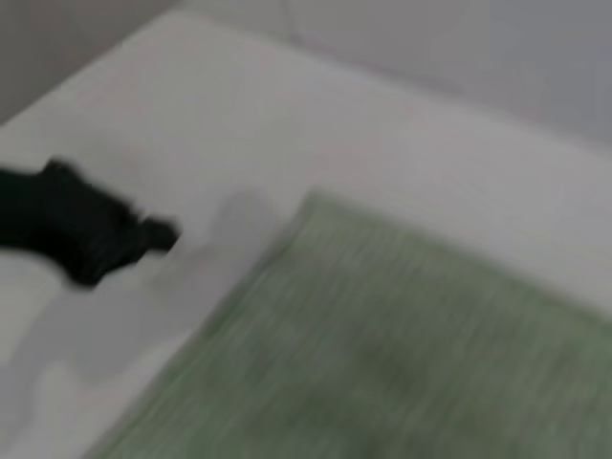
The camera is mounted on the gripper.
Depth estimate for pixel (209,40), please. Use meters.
About 0.635 m.
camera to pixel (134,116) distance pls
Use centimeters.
About 57.9 cm.
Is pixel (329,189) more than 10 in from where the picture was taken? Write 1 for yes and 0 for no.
1
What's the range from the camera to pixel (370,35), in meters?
About 0.516 m.
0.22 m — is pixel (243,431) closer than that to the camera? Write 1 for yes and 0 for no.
0
